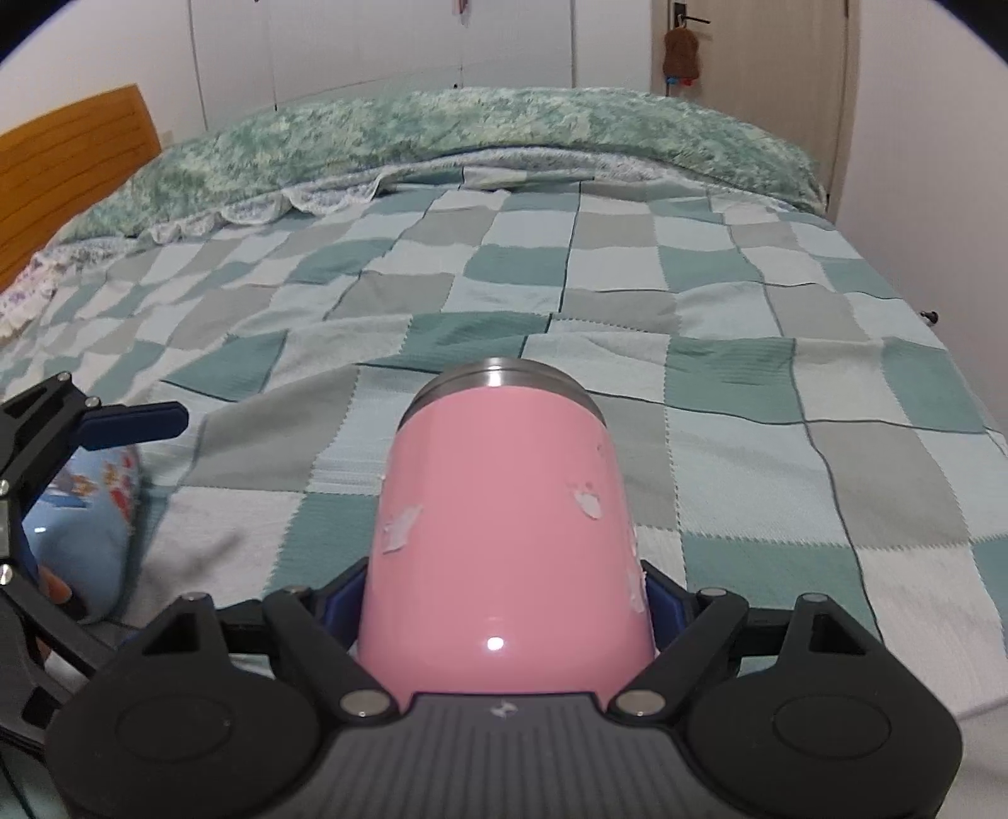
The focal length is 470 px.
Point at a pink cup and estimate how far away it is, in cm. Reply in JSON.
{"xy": [504, 522], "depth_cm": 9.7}
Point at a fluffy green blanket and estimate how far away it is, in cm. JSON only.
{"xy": [504, 132], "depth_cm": 63.0}
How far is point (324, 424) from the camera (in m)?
0.280
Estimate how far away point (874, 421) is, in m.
0.252
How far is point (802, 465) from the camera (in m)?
0.238
